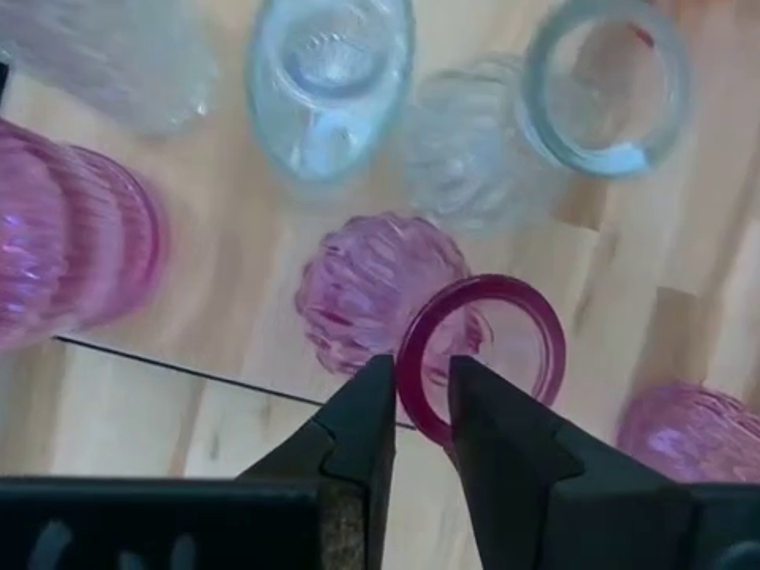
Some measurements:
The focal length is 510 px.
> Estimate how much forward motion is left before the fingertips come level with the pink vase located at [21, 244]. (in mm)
I'd say 12 mm.
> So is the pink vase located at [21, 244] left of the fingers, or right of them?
I'd say left.
